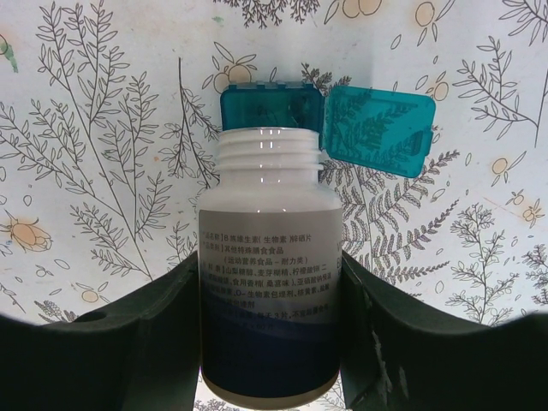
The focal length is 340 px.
### Guess how far the spot at x=385, y=390 is from the lens. Tell me briefly.
Somewhere near 7.4 cm.

### the depth at the spot at x=145, y=329? Answer in a sentence.
The camera is 7.0 cm from the spot at x=145, y=329.

### The spot at x=524, y=182 is how far from the camera? Answer in a sentence.
The spot at x=524, y=182 sits about 17.9 cm away.

### What depth would a depth sensor at the camera report for the spot at x=259, y=103? Tell me briefly.
Around 12.4 cm.

### the spot at x=38, y=287 or the spot at x=294, y=185 nearer to camera
Answer in a sentence.
It's the spot at x=294, y=185.

